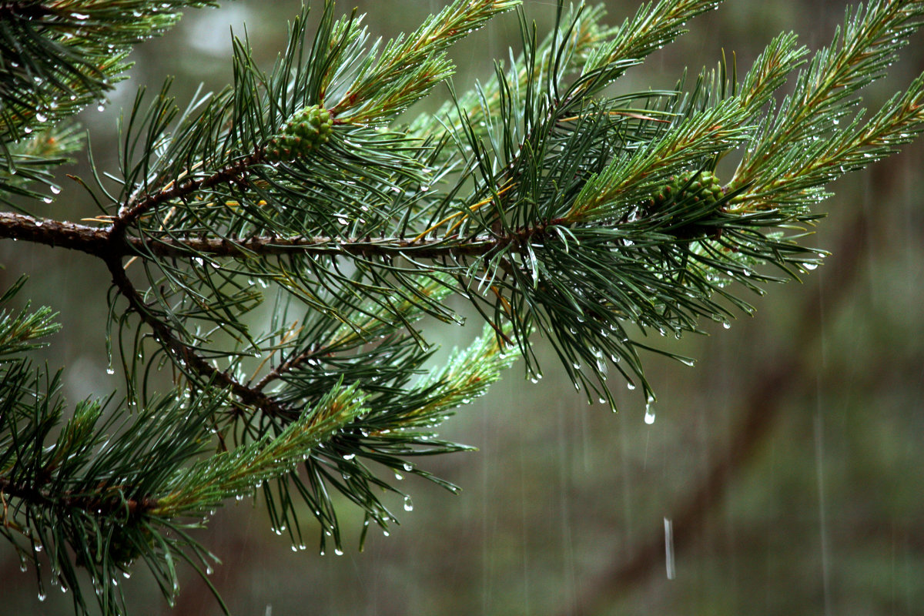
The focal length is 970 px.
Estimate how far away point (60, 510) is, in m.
0.383
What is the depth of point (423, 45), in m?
0.359
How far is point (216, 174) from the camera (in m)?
0.380
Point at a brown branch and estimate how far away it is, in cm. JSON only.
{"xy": [189, 350], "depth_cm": 43.8}
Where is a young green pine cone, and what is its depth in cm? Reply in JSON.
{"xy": [688, 197], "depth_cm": 37.5}
